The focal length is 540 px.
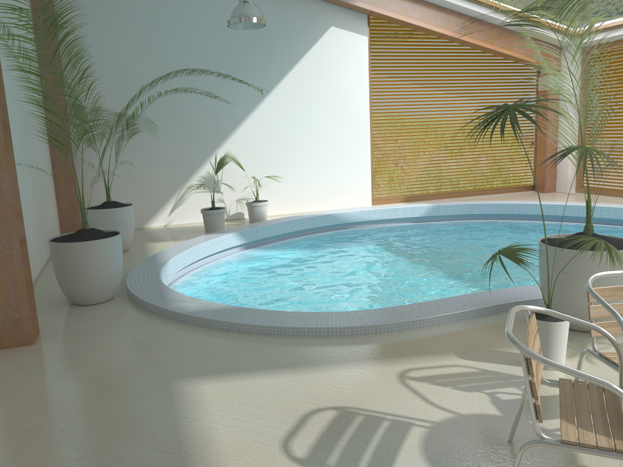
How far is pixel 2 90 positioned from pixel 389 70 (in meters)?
8.32

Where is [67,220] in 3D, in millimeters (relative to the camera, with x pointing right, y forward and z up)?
(-3957, 8762, 212)

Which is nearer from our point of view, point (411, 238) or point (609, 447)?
point (609, 447)

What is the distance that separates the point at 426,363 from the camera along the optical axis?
3588 millimetres

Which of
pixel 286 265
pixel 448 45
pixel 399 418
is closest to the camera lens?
pixel 399 418

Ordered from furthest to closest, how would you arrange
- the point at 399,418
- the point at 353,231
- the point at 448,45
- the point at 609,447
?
1. the point at 448,45
2. the point at 353,231
3. the point at 399,418
4. the point at 609,447

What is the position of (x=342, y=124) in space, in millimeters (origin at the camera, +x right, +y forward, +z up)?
(590, 10359, 2097)

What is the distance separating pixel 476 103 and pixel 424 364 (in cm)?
947

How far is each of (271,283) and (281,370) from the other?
10.1 feet

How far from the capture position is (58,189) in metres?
8.64

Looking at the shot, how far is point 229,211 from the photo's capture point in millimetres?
9925

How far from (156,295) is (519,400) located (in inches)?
133

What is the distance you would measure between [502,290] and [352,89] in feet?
21.2

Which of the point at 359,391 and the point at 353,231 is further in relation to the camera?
the point at 353,231

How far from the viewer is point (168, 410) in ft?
10.2

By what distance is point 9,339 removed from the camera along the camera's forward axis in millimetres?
4163

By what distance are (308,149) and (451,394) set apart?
7.56 metres

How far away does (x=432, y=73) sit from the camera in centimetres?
1135

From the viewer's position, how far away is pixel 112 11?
28.8ft

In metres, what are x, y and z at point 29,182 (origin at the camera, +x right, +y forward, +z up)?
(-3.39, 6.50, 0.62)

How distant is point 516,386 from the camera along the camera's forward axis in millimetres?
3218

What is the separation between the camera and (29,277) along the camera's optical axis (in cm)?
432

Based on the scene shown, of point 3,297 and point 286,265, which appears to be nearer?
point 3,297
